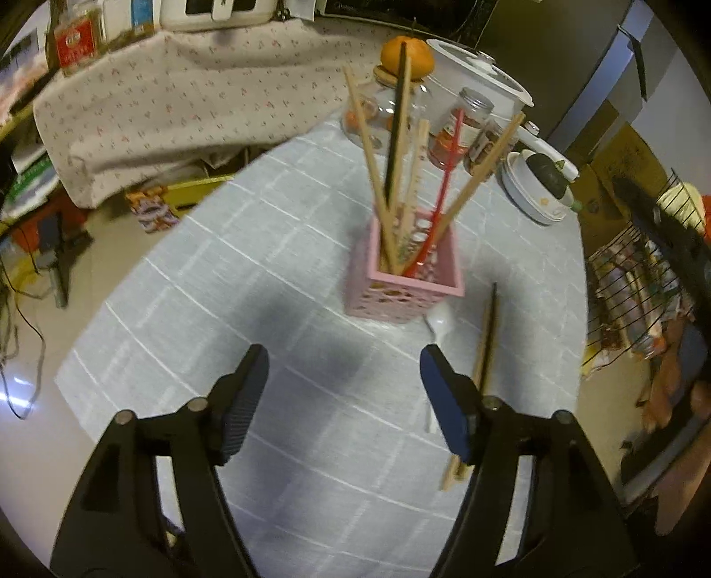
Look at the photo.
the red plastic utensil at [429, 240] vs the pale grey checked cloth at [231, 276], which is further away
=> The pale grey checked cloth
Does the dark green squash at [549, 175] lie farther from the camera than the white plastic spoon at [437, 325]? Write 1 for yes and 0 for no.
=> 1
What's the range from the camera to the white lidded pot at [480, 80]?
=> 31.5 cm
Tell me: the spot at pixel [266, 329] or the black chopstick at [396, 129], which is nearer the camera?
=> The black chopstick at [396, 129]
What's the distance from my viewpoint to the spot at pixel [129, 150]?
=> 36.4 cm
Tell me how far into the scene the spot at pixel [541, 172] sits, measured from the camera.
=> 36.7 cm
